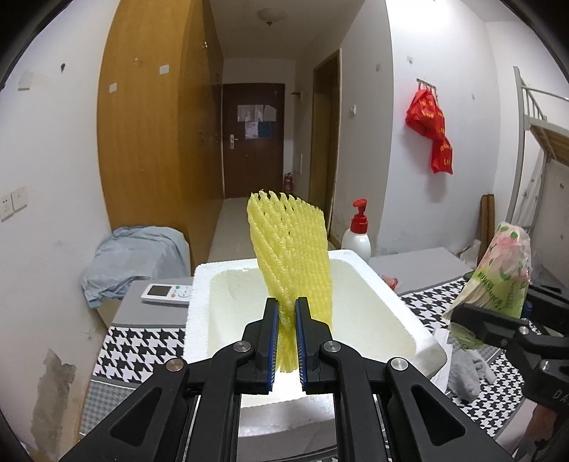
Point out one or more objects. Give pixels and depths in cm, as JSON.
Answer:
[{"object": "remote", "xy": [166, 293], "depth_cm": 38.1}, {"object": "pump bottle", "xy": [356, 237], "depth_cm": 32.8}, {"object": "white foam box", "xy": [398, 319], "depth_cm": 15.1}]

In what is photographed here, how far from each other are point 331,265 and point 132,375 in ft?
1.085

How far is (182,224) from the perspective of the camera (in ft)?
4.112

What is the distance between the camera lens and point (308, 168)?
2776mm

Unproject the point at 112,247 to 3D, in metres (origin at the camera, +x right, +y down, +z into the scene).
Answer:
(-1.032, 0.000, 1.001)

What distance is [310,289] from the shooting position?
13.6cm

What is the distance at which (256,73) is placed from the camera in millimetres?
2768

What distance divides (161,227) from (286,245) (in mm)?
1329

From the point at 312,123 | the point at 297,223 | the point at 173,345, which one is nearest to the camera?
the point at 297,223

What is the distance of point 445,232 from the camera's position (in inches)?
61.83

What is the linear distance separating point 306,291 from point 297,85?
12.467 feet

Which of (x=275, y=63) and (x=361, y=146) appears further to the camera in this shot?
(x=275, y=63)

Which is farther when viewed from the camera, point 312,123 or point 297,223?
point 312,123

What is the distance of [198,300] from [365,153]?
1631 millimetres

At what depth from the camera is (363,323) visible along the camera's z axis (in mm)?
197

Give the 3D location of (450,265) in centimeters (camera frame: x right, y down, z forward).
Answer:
(48.3, 5.2, 51.1)

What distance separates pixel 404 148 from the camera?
1162 millimetres

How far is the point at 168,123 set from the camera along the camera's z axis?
947mm
